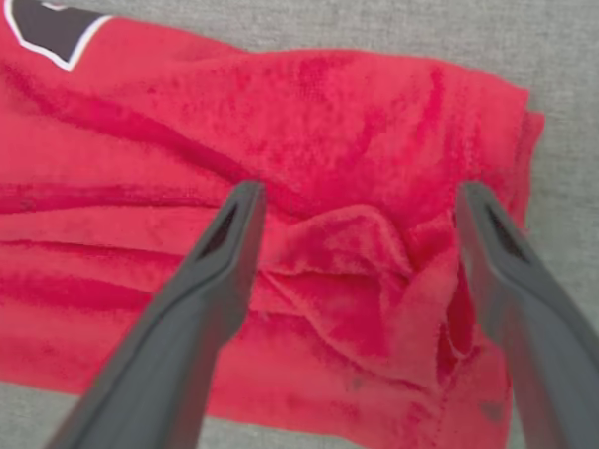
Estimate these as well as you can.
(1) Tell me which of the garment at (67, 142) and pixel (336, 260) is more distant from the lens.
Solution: garment at (67, 142)
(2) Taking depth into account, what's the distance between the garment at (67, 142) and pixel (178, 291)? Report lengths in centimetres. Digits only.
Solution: 11.5
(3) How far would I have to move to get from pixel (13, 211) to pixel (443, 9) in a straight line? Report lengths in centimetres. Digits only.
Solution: 16.6
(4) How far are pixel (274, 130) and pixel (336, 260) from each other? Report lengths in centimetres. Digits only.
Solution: 4.4
